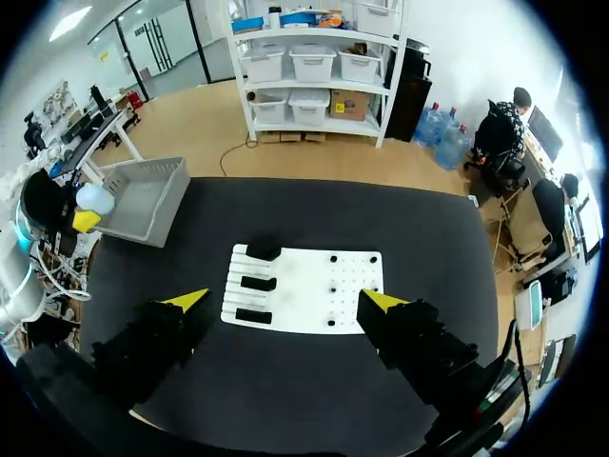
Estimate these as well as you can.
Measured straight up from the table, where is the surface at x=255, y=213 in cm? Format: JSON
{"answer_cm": 0.0}

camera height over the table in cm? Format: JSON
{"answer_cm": 36.9}

